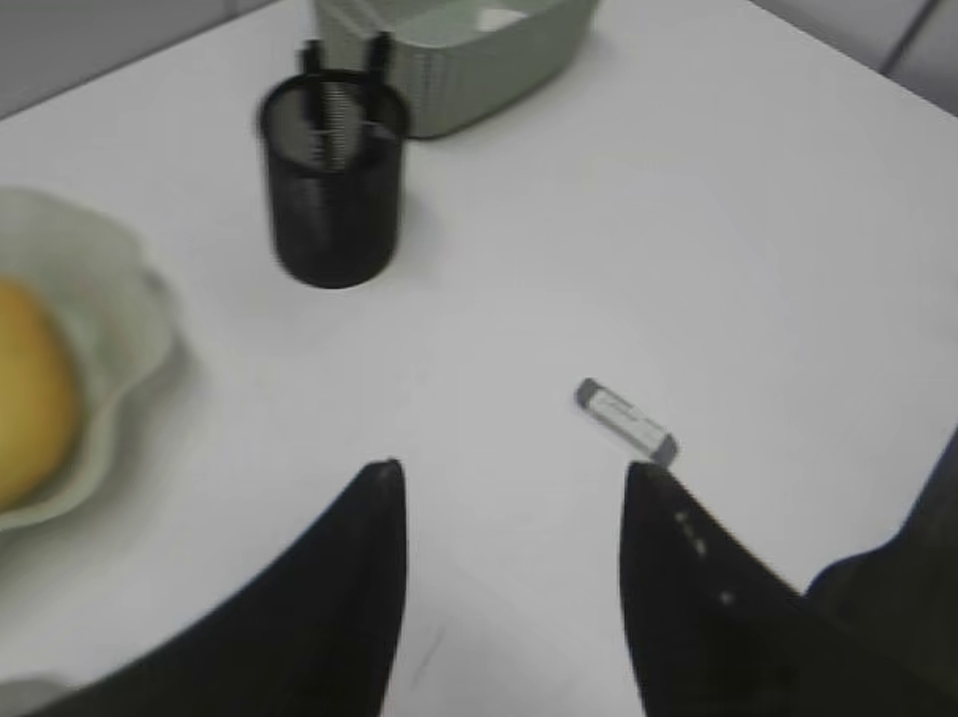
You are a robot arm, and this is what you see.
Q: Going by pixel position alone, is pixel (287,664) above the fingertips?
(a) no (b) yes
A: a
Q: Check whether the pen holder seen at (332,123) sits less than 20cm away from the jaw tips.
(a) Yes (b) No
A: b
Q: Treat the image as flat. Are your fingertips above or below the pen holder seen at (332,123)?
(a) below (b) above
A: a
